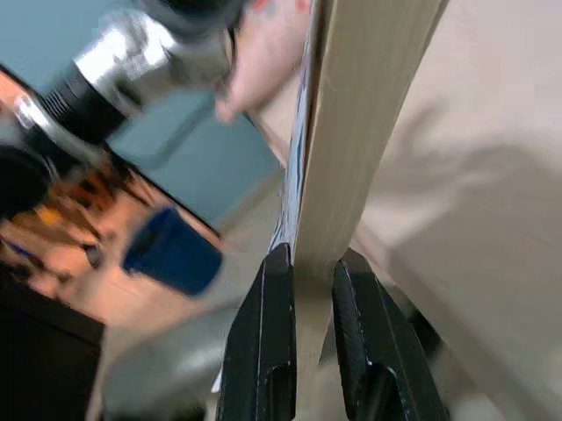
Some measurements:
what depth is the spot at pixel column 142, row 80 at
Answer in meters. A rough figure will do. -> ~0.29 m.
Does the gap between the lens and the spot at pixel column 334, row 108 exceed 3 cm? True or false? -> True.
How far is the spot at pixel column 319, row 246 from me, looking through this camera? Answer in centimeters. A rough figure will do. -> ~8 cm.
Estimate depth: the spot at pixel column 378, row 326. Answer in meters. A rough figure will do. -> ~0.07 m.
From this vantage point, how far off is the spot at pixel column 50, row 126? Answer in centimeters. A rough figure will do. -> ~29 cm.
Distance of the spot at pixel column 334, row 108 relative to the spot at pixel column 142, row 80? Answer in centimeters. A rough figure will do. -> ~27 cm.
